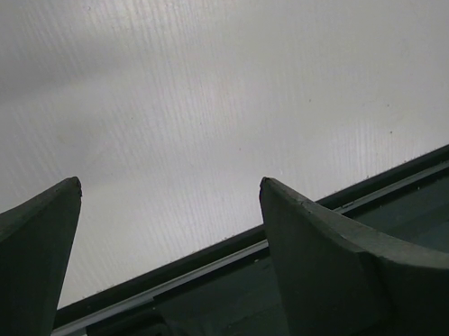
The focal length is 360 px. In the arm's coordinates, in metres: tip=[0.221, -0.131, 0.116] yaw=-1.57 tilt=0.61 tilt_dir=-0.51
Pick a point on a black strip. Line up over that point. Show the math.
Black strip: at (190, 263)
Spot straight below the gripper: (123, 119)
Error right in the picture ≈ 0.052 m
Error up in the picture ≈ -0.137 m
Picture right, in the arm's axes = (cos(yaw), sin(yaw)) = (cos(-1.57), sin(-1.57)) = (0.001, -1.000)
Picture up, in the arm's axes = (-sin(yaw), cos(yaw)) = (1.000, 0.001)
Move = error right × picture right + error up × picture up = 0.052 × (0.001, -1.000) + (-0.137) × (1.000, 0.001) = (-0.137, -0.052) m
Target = tip + move = (0.221, -0.131) + (-0.137, -0.052) = (0.084, -0.183) m
Distance to move = √((-0.137)² + (-0.052)²) = 0.147 m
Lined up already (within 0.02 m)? 0.147 ≥ 0.02, so no
